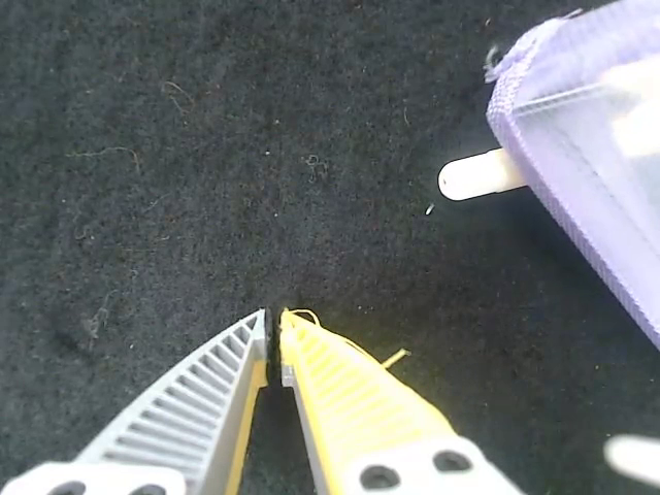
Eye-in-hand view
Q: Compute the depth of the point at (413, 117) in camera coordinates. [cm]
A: That's 16.1 centimetres.
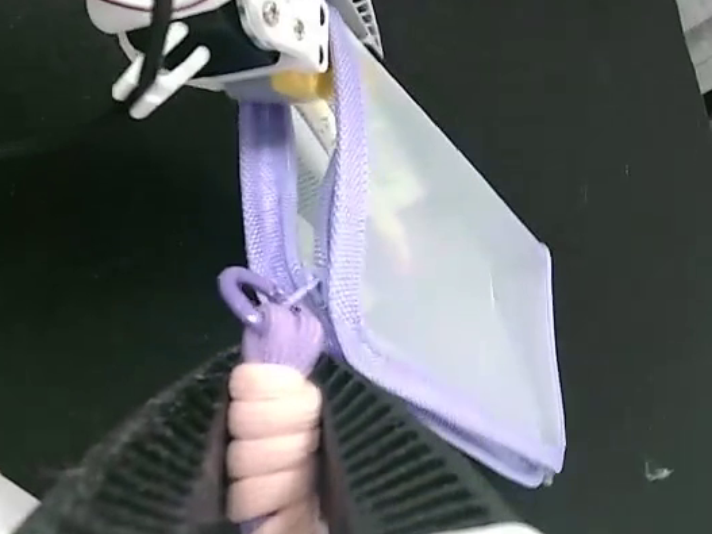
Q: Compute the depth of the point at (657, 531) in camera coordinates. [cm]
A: That's 37.0 centimetres.
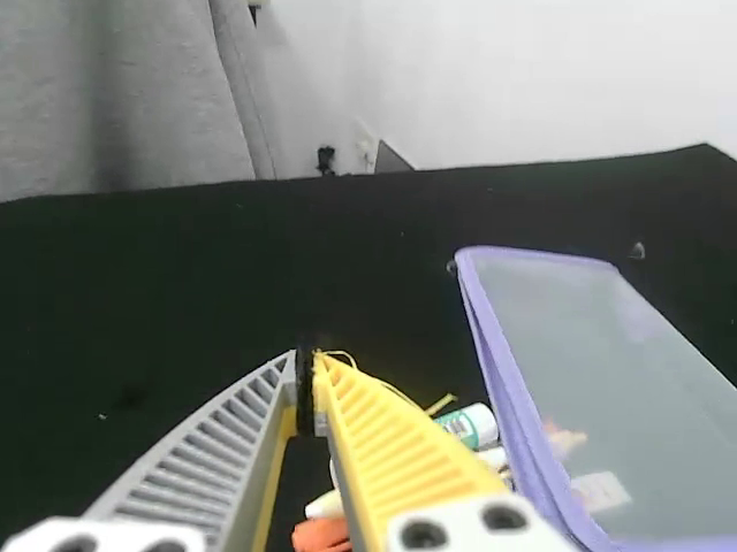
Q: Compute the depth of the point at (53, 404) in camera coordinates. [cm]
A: That's 26.3 centimetres.
